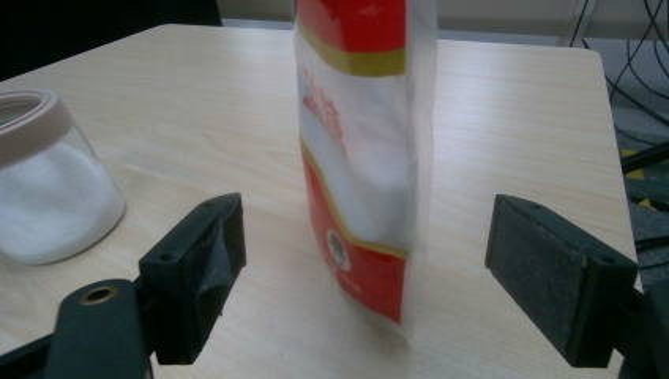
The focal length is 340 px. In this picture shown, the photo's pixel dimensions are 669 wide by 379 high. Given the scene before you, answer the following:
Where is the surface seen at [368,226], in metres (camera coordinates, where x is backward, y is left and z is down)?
(-0.131, -0.013, 0.014)

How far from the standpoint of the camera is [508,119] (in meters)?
0.309

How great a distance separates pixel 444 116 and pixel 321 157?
21.5 centimetres

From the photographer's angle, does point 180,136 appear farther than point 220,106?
No

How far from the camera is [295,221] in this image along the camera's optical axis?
240 mm

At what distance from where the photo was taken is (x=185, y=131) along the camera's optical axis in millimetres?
359

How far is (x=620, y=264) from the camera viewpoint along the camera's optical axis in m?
0.064

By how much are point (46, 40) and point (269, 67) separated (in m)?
0.738

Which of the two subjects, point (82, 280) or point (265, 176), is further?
point (265, 176)

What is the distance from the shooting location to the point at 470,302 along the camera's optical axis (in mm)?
181

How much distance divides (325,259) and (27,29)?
1.010 m

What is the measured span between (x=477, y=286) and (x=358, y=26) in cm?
15.4

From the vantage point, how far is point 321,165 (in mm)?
153

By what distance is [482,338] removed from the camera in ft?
0.544

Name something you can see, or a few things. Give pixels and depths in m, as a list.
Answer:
- bag [363, 158]: 0.115 m

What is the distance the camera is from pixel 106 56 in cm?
58.8

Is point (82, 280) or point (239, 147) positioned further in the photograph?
point (239, 147)

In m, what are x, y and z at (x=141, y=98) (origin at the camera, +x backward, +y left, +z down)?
(-0.436, 0.246, -0.116)
